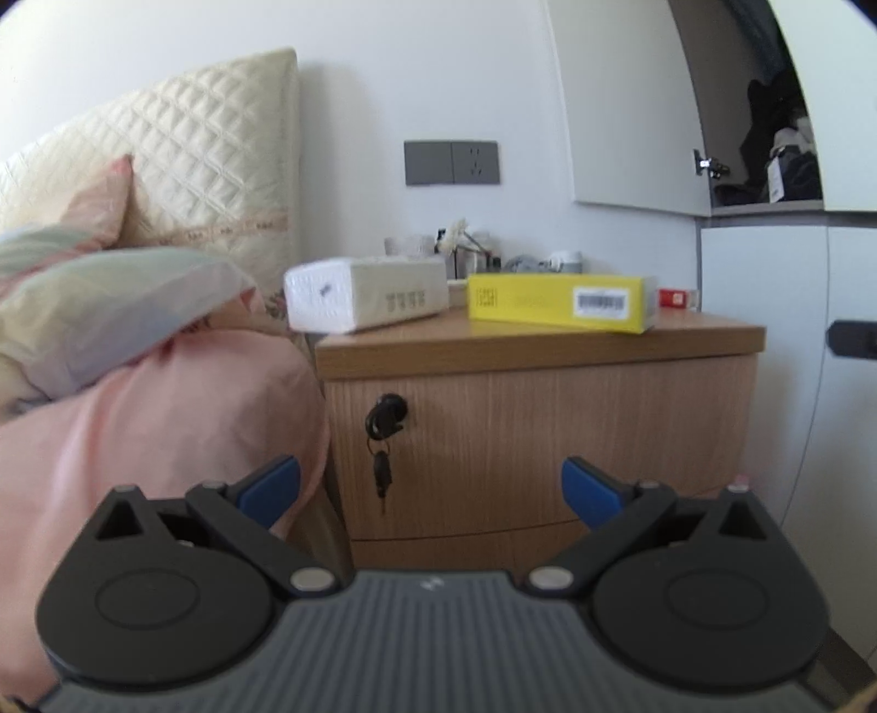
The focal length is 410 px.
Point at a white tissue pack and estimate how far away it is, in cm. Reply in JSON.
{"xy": [339, 295], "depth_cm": 30.5}
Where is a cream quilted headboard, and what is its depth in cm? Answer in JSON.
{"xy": [214, 142], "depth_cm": 48.8}
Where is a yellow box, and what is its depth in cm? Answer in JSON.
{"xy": [610, 303], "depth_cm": 27.2}
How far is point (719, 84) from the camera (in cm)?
61.2
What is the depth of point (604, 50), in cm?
59.5
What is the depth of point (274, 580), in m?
0.059
